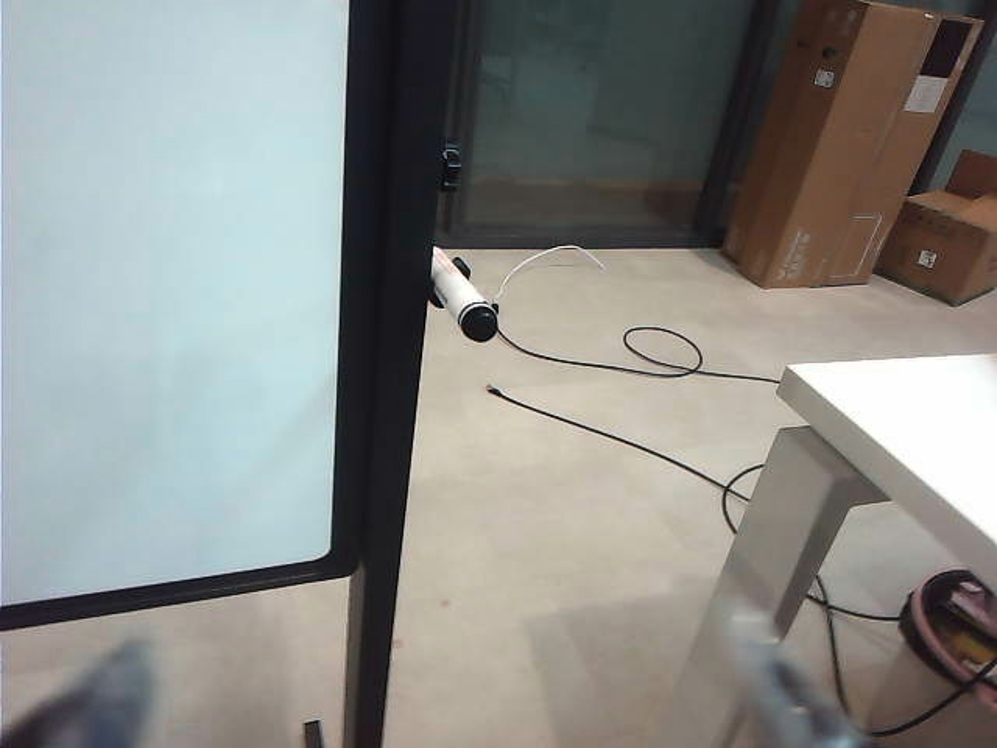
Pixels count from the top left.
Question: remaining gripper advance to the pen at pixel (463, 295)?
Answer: 202 millimetres

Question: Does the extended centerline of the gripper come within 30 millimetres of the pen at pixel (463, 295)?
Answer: no

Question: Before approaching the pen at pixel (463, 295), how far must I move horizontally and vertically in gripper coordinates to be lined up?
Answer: 13 millimetres left / 44 millimetres down

